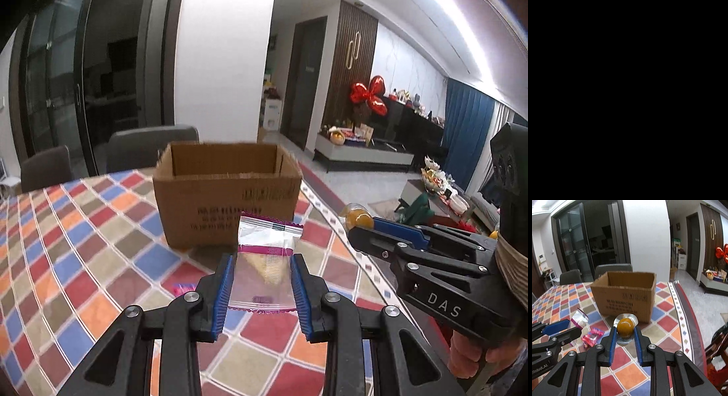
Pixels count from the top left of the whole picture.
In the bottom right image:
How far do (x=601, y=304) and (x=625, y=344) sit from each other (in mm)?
281

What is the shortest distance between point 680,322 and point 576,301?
602mm

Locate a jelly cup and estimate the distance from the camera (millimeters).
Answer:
(625,325), 109 millimeters

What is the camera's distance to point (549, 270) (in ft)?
4.968

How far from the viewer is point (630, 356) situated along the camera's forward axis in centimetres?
24.3

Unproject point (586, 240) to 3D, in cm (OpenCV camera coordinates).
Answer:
(-74.7, -102.4, 128.2)

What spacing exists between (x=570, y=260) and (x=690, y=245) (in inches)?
137.62

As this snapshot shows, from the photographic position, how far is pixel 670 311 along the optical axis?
38.6cm

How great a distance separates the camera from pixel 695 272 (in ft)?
7.218

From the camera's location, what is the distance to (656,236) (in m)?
1.036

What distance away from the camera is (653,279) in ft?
1.264

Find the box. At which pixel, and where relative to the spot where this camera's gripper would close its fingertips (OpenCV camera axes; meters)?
(624, 296), offset (-0.014, -0.049, 0.178)

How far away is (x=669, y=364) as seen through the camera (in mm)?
60

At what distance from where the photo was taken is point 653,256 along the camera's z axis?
4.018 feet

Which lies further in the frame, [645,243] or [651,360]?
[645,243]

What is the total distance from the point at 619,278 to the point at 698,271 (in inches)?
100.18

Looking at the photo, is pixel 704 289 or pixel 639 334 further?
pixel 704 289

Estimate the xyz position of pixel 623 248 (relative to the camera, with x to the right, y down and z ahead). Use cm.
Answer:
(-9.7, -77.6, 132.0)

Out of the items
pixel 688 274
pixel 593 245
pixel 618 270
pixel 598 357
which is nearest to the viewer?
pixel 598 357
